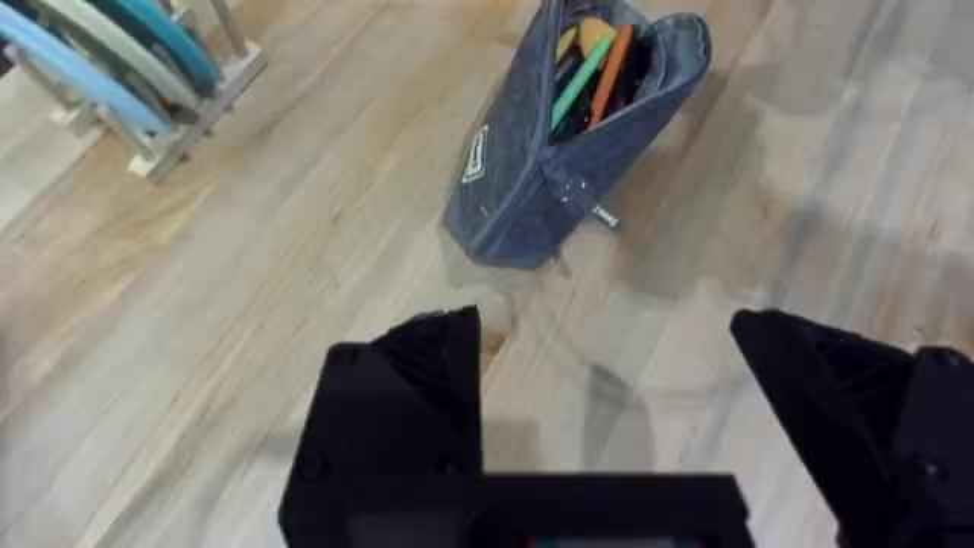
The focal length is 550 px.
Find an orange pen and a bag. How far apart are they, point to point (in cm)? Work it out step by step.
Orange pen: pixel (620, 47), depth ≈ 40.7 cm
Bag: pixel (536, 181), depth ≈ 32.5 cm
Difference across the image ≈ 13.2 cm
Depth difference = 40.7 - 32.5 = 8.2 cm
Straight-line distance = √(difference across the image² + depth difference²) = √(13.2² + 8.2²) = 15.5 cm
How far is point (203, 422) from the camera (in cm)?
34.0
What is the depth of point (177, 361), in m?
0.35
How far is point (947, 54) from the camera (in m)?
0.50
